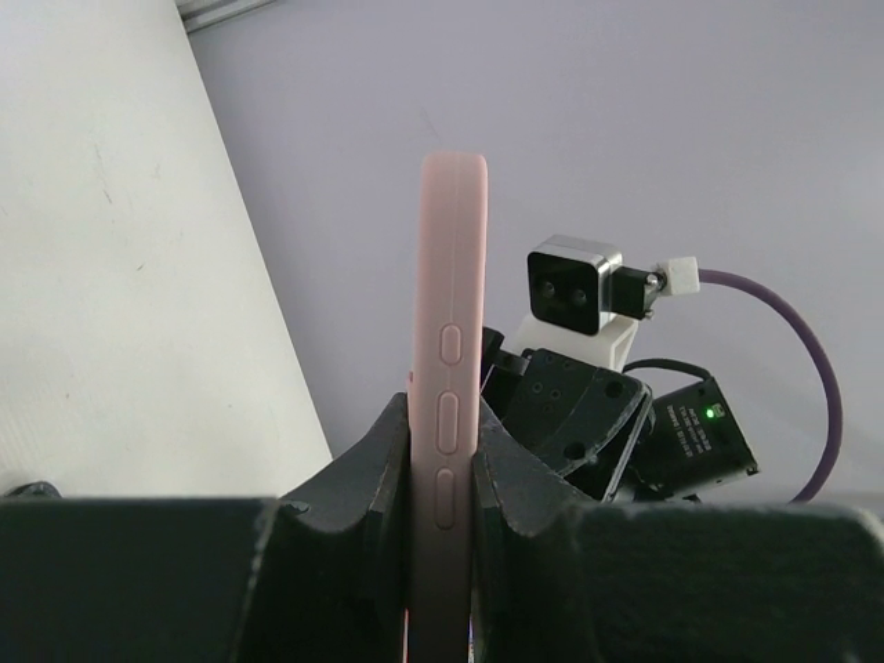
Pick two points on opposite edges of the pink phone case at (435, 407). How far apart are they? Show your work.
True size ≈ 1.3 cm
Opposite edges: (408, 406), (478, 409)
Apparent size = √((478 − 408)² + (409 − 406)²) = 70 px
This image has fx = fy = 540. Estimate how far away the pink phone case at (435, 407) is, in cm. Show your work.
Depth = focal length × true size ÷ apparent size = 540 × 1.3 ÷ 70 = 10.0 cm
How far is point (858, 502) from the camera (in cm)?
82.8
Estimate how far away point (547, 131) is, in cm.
76.1
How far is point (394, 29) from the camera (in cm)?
75.7
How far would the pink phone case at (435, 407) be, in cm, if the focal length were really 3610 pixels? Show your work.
Depth = focal length × true size ÷ apparent size = 3610 × 1.3 ÷ 70 = 67.0 cm
